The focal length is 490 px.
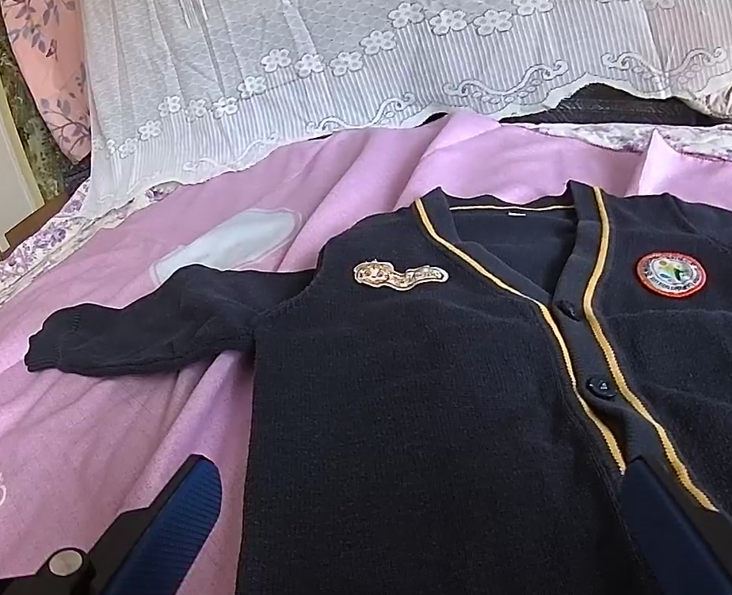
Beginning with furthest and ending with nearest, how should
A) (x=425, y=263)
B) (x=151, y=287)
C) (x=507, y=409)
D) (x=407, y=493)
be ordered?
1. (x=151, y=287)
2. (x=425, y=263)
3. (x=507, y=409)
4. (x=407, y=493)

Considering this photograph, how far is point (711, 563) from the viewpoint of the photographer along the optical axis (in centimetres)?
5.8

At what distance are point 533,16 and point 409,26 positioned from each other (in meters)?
0.174

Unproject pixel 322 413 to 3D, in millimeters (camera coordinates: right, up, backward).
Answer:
(-21, -53, -223)

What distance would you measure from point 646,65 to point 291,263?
0.527 m

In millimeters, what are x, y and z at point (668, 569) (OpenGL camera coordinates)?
(59, -54, -73)

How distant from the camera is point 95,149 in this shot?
84.5 centimetres

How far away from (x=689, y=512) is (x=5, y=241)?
166.3 cm

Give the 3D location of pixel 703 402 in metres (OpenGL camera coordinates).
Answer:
(0.159, -0.049, -0.187)

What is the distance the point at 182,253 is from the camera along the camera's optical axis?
0.471 m

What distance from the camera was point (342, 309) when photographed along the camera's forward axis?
0.284 metres

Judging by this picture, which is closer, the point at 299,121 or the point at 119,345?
the point at 119,345

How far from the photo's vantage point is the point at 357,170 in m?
0.491

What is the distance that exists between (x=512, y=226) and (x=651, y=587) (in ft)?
0.936

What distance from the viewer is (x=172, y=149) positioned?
0.785 metres

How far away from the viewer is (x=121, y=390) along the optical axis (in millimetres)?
314

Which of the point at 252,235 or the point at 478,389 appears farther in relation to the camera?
the point at 252,235

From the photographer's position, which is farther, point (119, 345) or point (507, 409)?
point (119, 345)

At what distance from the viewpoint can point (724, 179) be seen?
1.192 feet

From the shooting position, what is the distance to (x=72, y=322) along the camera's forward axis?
39.2 centimetres

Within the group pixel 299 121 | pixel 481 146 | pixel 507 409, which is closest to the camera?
pixel 507 409

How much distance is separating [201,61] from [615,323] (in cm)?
76.1

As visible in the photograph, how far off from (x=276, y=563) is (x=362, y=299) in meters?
0.165
